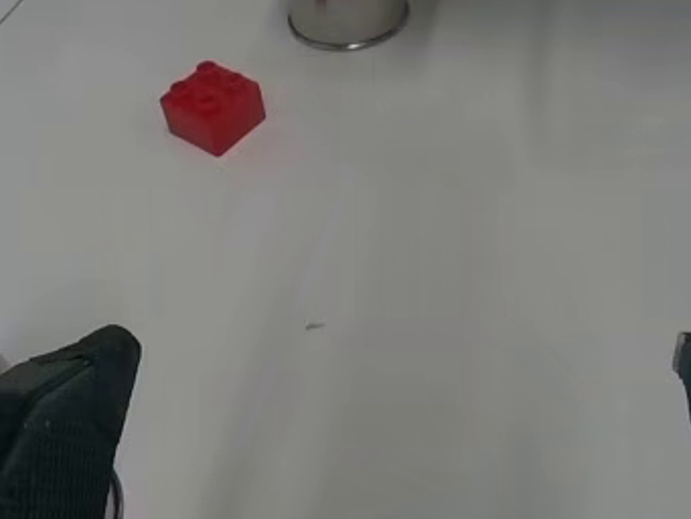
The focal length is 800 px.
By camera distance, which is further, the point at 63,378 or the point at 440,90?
the point at 440,90

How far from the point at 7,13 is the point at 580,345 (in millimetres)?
337

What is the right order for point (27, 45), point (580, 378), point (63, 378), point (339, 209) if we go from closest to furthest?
point (63, 378) → point (580, 378) → point (339, 209) → point (27, 45)

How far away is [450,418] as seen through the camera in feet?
0.803

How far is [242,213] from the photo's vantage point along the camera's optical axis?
1.017 ft

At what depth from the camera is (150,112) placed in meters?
0.354

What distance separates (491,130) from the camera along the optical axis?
0.325 m

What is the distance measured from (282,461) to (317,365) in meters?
0.035

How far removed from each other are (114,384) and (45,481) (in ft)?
0.073

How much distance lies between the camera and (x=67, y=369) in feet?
0.278

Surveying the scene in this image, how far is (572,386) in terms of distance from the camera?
0.247 meters

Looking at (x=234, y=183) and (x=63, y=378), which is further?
(x=234, y=183)

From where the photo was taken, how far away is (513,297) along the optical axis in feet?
0.890

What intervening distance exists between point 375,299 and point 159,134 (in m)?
0.131

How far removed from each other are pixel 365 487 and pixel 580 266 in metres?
0.108

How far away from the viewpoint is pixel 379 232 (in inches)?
11.69

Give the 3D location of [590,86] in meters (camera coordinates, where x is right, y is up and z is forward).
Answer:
(0.102, 0.072, 0.336)

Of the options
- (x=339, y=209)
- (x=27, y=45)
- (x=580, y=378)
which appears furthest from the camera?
(x=27, y=45)

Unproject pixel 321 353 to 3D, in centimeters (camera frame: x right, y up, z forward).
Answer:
(-0.8, -3.1, 26.5)

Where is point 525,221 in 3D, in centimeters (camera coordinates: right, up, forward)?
(6.5, 1.4, 29.2)

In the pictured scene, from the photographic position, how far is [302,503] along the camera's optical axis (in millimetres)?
233

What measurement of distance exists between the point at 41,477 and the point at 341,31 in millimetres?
319

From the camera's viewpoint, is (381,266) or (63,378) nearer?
(63,378)
